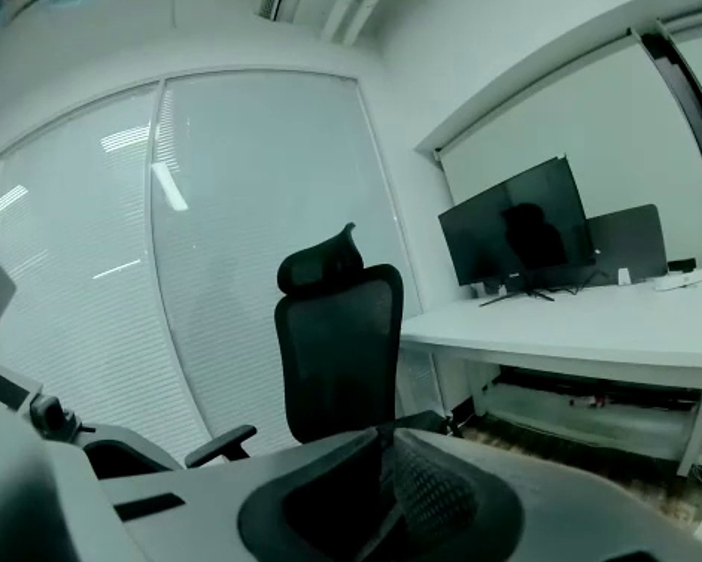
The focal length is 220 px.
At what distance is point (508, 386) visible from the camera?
1.33 metres

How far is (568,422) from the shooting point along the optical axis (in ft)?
2.43

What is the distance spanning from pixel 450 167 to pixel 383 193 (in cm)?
56.8

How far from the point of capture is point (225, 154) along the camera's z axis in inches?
40.79

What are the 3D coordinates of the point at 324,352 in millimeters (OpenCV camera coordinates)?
(-87, 220, 682)

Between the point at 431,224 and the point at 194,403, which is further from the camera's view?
the point at 431,224

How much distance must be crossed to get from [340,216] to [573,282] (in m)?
1.14

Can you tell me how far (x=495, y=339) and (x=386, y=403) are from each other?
0.32 metres

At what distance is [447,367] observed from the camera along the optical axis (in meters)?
1.28

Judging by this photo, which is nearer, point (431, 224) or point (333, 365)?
point (333, 365)

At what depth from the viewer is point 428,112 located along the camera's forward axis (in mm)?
1297

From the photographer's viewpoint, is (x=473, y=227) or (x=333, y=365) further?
(x=473, y=227)

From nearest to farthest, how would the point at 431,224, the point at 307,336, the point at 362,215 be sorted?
the point at 307,336 < the point at 362,215 < the point at 431,224

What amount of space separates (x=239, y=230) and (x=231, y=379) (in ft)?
2.14

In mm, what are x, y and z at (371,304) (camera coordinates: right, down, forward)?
(56, 64, 611)

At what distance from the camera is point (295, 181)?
114.8cm

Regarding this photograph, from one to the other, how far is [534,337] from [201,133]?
1.61 meters

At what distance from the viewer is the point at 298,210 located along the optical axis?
1.13 m

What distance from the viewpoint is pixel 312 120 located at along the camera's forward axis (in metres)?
1.25

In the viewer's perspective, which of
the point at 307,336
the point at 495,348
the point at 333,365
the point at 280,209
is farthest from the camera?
the point at 280,209

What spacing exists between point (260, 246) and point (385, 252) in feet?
2.13

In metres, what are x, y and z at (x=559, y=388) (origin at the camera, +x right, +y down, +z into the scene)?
(1.406, 0.693, 1.036)

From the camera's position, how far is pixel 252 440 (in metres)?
0.83
